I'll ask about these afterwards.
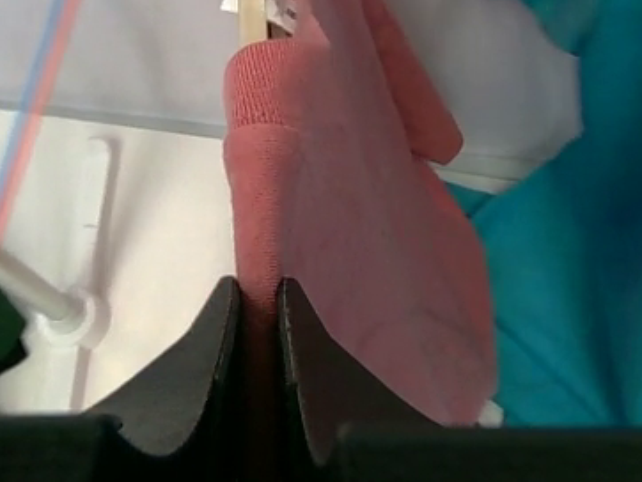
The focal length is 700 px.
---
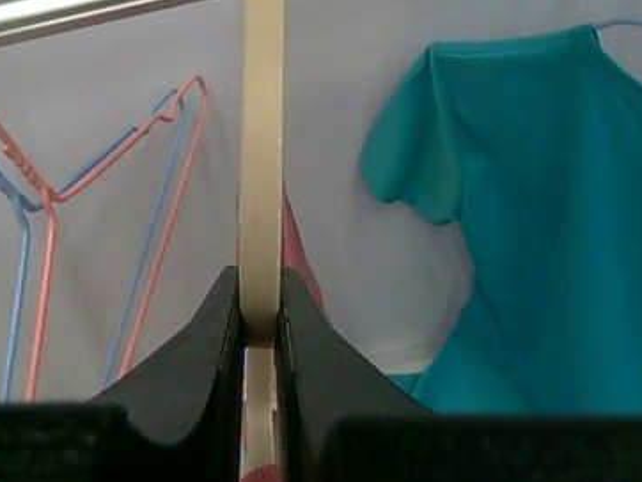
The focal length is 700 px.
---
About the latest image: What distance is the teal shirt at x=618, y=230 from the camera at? 0.470 m.
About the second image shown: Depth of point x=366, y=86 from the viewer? 0.567 m.
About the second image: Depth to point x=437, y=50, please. 0.512 m.
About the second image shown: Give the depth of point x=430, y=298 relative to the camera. 0.755 m.
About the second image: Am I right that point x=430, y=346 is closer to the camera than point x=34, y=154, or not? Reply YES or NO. NO.
